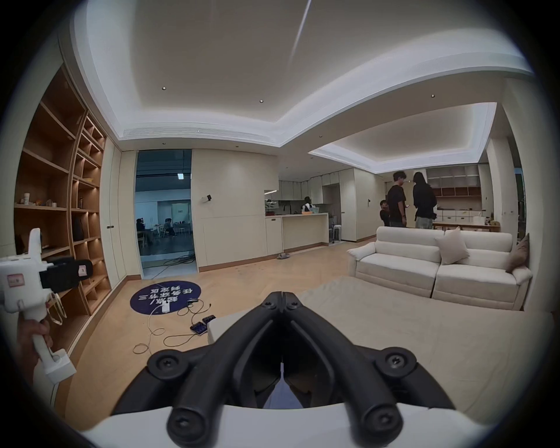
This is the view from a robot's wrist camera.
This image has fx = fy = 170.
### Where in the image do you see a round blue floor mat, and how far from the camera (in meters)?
(165, 298), 1.7 m

